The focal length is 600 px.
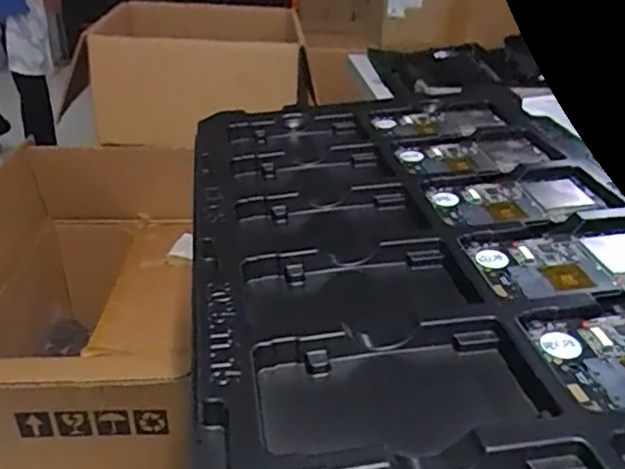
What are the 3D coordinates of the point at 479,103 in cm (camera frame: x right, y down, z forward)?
(17.9, -14.0, 64.2)

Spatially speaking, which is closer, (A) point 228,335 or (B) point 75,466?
(A) point 228,335

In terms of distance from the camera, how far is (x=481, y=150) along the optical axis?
1.757ft

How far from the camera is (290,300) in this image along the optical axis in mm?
389

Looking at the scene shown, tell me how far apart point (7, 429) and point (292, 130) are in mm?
620

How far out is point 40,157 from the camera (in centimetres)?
106.5

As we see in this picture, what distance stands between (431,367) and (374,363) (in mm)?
32

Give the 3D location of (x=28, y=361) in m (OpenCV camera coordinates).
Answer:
(-0.369, 0.165, 0.781)

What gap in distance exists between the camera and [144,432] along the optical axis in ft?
2.875

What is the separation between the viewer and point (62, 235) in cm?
118.7

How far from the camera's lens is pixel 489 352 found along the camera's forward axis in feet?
1.068

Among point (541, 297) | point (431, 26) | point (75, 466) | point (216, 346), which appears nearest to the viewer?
point (216, 346)

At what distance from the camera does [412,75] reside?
2.489ft

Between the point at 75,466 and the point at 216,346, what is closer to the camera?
the point at 216,346

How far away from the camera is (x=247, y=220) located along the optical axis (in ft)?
1.530

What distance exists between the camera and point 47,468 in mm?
908

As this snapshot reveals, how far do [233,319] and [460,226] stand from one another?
0.586 ft

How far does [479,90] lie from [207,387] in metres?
0.510

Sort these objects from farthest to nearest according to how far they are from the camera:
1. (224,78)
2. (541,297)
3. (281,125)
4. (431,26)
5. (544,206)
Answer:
(431,26)
(224,78)
(281,125)
(544,206)
(541,297)

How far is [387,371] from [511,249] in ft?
0.431

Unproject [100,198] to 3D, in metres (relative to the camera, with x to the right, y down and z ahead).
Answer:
(-0.426, -0.072, 1.207)

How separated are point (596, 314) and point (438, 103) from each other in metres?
0.362

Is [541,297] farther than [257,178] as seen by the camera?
No
